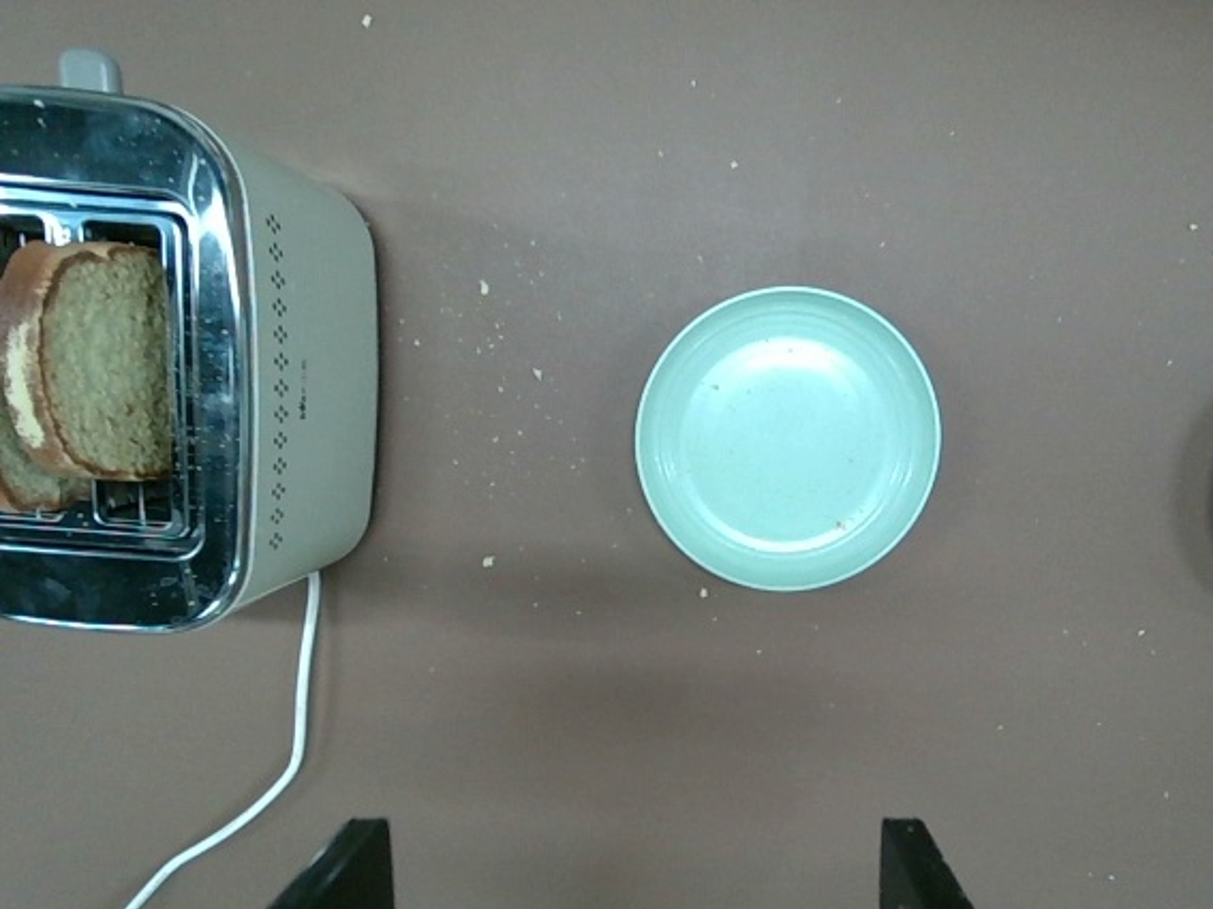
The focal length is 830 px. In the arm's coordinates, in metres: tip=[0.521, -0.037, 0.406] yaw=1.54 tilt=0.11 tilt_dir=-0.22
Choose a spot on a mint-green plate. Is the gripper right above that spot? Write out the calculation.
Mint-green plate: at (786, 416)
Going straight down, the gripper lands at: (688, 497)
Error right in the picture ≈ 0.066 m
Error up in the picture ≈ 0.053 m
Picture right, in the arm's axes = (cos(yaw), sin(yaw)) = (cos(1.54), sin(1.54)) = (0.031, 1.000)
Picture up, in the arm's axes = (-sin(yaw), cos(yaw)) = (-1.000, 0.031)
Move = error right × picture right + error up × picture up = 0.066 × (0.031, 1.000) + 0.053 × (-1.000, 0.031) = (-0.051, 0.068) m
Target = tip + move = (0.521, -0.037) + (-0.051, 0.068) = (0.470, 0.031) m
Length of the move = √((-0.051)² + 0.068²) = 0.085 m
Lined up (within 0.02 m)? 0.085 ≥ 0.02, so no
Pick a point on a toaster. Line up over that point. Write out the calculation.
Toaster: at (268, 257)
Going straight down, the gripper lands at: (688, 497)
Error right in the picture ≈ -0.198 m
Error up in the picture ≈ 0.146 m
Picture right, in the arm's axes = (cos(yaw), sin(yaw)) = (cos(1.54), sin(1.54)) = (0.031, 1.000)
Picture up, in the arm's axes = (-sin(yaw), cos(yaw)) = (-1.000, 0.031)
Move = error right × picture right + error up × picture up = -0.198 × (0.031, 1.000) + 0.146 × (-1.000, 0.031) = (-0.152, -0.193) m
Target = tip + move = (0.521, -0.037) + (-0.152, -0.193) = (0.369, -0.230) m
Length of the move = √((-0.152)² + (-0.193)²) = 0.246 m
Lined up before the move (within 0.02 m)? 0.246 ≥ 0.02, so no
